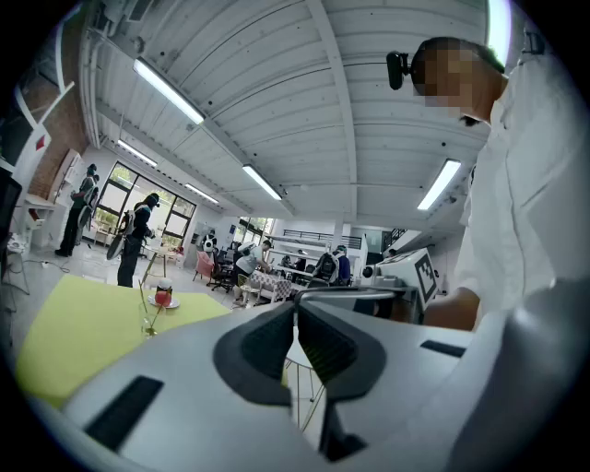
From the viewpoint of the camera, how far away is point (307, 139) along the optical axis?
66.84 inches

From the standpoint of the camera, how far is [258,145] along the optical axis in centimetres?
192.9

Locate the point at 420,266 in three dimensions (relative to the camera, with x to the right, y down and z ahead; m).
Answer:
(0.143, 0.038, 0.124)

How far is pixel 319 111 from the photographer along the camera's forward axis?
1.252 m

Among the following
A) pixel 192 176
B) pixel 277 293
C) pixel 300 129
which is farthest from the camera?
pixel 192 176

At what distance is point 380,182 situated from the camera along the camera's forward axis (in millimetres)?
2176

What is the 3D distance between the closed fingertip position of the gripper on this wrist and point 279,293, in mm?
2619

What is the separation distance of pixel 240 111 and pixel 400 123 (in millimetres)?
1909

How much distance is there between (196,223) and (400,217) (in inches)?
236.26

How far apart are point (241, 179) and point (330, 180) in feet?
6.456

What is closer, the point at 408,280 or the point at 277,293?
the point at 408,280

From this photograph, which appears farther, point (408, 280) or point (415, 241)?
point (415, 241)

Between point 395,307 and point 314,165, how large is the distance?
2.392 metres

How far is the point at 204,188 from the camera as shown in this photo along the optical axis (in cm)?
345.5

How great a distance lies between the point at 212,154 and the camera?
222.0cm

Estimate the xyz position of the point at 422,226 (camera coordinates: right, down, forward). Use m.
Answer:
(3.203, -0.177, 2.779)

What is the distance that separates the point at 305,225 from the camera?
166.76 inches

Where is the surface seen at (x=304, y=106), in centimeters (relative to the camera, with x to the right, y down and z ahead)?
(10.9, -140.4, 122.6)

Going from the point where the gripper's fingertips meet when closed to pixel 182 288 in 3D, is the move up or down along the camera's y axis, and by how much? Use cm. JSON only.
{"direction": "down", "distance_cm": 111.0}

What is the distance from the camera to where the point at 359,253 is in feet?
14.490

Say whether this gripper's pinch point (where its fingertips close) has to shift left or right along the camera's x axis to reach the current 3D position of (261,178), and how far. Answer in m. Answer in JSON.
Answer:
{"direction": "left", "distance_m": 0.574}

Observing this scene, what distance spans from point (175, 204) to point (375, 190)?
18.669ft

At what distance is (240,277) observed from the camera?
8.001ft

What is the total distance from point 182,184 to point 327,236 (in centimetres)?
486.0

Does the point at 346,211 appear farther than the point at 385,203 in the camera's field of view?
Yes

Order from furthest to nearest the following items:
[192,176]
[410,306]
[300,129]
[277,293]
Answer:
[192,176] → [277,293] → [300,129] → [410,306]

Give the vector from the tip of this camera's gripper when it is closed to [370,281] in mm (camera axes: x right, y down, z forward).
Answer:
(95, 13, 62)
